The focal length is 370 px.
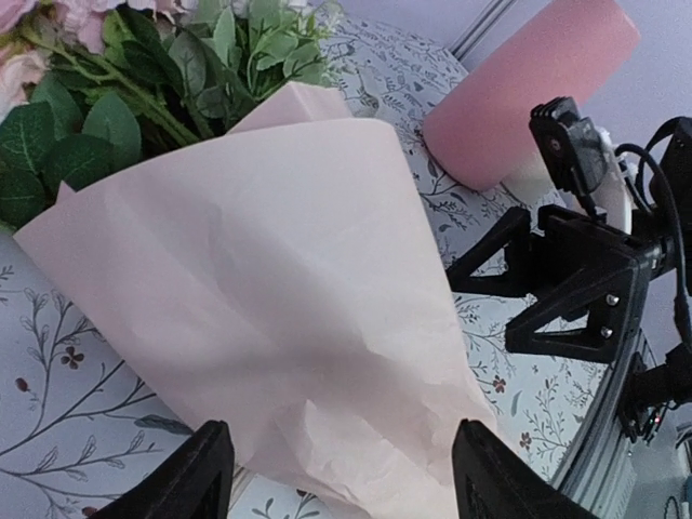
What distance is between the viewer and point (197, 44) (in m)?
0.168

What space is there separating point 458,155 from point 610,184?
0.223 m

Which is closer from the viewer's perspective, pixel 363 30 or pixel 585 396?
pixel 585 396

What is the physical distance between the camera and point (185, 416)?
0.140 m

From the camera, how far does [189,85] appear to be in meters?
0.174

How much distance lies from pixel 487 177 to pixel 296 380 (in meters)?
0.347

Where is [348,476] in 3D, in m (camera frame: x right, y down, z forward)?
(0.003, 0.099, 0.145)

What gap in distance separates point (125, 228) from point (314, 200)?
65 millimetres

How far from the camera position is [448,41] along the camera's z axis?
725mm

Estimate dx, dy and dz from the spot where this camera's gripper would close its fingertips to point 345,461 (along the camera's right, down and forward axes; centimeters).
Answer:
(0.1, 3.9, 5.2)

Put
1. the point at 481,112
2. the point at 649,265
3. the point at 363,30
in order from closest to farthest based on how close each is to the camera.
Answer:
the point at 649,265 < the point at 481,112 < the point at 363,30

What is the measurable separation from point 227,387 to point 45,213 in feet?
0.327

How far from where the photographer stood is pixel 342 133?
0.415 feet

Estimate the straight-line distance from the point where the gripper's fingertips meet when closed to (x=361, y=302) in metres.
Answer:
0.049

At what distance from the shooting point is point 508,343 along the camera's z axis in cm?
16.9

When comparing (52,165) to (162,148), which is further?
(162,148)

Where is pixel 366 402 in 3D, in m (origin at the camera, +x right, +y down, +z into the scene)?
(0.010, 0.061, 0.143)

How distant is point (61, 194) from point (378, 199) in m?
0.119

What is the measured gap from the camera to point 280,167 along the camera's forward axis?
0.380 feet

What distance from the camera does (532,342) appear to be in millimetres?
169

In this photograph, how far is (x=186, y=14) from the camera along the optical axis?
0.187 metres

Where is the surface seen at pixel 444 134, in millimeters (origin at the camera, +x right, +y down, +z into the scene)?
(114, -134, 387)

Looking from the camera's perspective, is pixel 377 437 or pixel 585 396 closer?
pixel 377 437

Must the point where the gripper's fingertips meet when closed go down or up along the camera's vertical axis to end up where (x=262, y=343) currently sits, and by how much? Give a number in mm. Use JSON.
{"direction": "up", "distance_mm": 20}

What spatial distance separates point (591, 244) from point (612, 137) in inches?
23.15

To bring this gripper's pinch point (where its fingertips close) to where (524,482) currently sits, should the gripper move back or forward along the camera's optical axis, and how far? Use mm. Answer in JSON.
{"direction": "back", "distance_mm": 35}

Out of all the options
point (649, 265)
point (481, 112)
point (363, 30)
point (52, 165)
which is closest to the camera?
point (52, 165)
